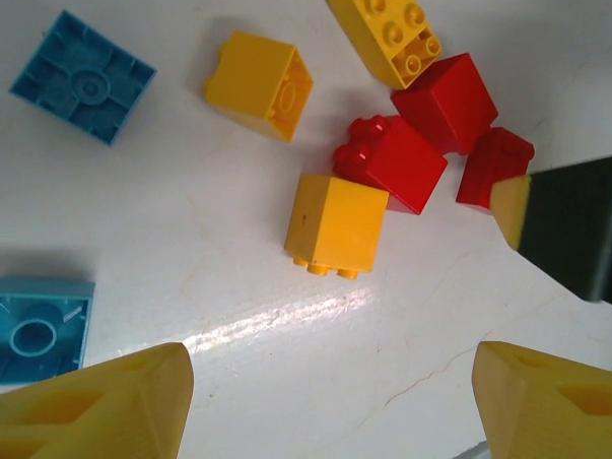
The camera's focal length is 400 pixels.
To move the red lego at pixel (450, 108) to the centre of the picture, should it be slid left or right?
Left
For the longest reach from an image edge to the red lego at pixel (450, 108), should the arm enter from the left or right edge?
Left
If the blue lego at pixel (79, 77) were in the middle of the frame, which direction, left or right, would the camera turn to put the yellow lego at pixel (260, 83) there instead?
Right
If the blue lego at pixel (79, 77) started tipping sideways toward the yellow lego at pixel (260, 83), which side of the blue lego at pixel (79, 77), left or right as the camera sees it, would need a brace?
Right
